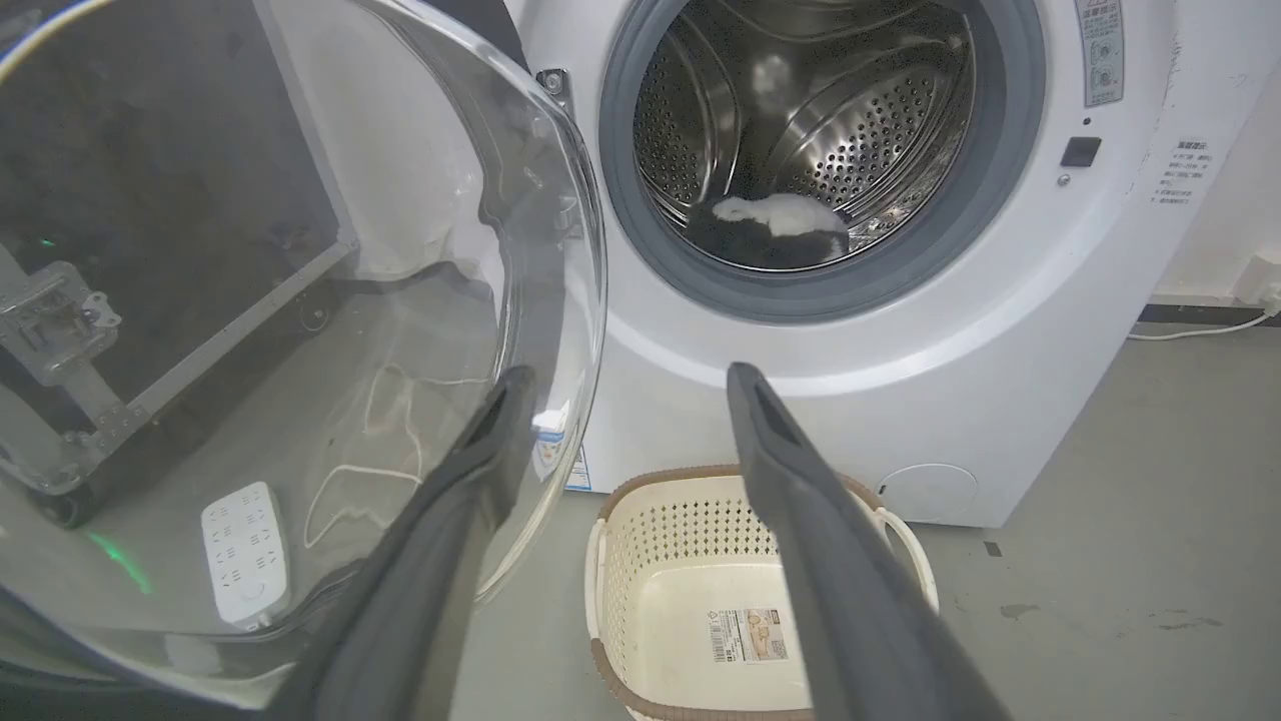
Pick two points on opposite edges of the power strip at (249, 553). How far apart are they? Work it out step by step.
Actual span ≈ 10.4 cm
Opposite edges: (208, 561), (283, 547)
Span in the image = √((283 − 208)² + (561 − 547)²) = 76 px
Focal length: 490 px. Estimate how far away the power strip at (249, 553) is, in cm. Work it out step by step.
Distance = focal length × actual span ÷ span in the image = 490 × 10.4 ÷ 76 = 67.1 cm
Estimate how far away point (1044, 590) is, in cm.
56.0
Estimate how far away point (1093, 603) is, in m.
0.541
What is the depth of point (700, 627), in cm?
54.9
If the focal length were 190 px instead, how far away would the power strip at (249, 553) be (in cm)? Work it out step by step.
Distance = focal length × actual span ÷ span in the image = 190 × 10.4 ÷ 76 = 26.0 cm
